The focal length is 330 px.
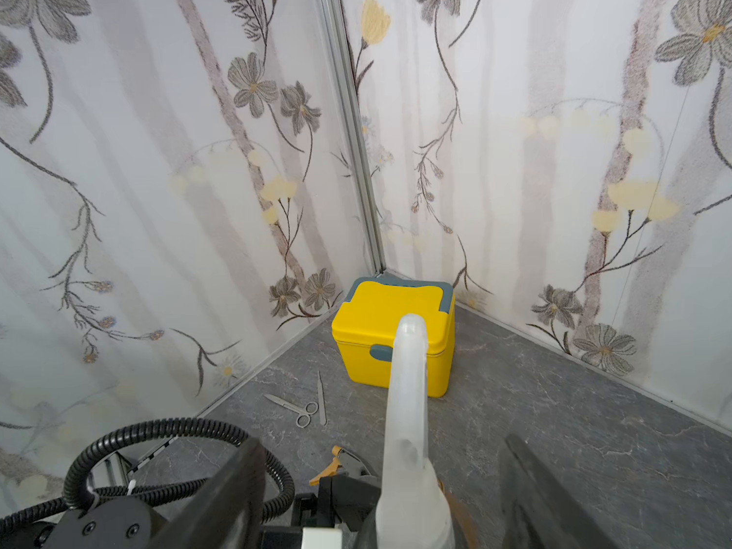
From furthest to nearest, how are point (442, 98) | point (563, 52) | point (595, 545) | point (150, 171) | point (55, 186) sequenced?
point (442, 98) > point (150, 171) > point (55, 186) > point (563, 52) > point (595, 545)

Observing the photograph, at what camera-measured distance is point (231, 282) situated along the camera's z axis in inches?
28.62

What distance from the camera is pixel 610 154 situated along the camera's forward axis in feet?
1.528

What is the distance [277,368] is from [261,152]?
44.0 centimetres

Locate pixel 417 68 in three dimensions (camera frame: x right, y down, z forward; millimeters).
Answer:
(97, -361, 615)

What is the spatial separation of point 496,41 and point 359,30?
0.299 meters

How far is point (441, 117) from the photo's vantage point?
0.627 metres

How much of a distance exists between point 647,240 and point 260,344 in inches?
31.30

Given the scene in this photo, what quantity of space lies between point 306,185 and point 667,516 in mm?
811

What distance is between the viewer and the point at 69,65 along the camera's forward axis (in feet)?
1.539

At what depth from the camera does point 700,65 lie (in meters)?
0.364

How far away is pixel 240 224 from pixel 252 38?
322 millimetres

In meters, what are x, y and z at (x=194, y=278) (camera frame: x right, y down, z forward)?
(-0.343, 0.007, 0.673)

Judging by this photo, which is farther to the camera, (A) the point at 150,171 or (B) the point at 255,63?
(B) the point at 255,63

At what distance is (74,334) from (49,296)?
7.4 cm

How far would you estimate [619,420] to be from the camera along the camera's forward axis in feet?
1.754

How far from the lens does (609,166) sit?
0.473 metres

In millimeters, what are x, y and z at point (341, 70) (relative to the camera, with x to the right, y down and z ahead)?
(-53, -414, 718)

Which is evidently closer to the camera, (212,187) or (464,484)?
(464,484)

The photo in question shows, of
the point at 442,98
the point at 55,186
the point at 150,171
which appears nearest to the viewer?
the point at 55,186

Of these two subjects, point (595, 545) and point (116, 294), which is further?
point (116, 294)

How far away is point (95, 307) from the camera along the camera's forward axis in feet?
1.897

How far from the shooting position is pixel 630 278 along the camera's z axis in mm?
523
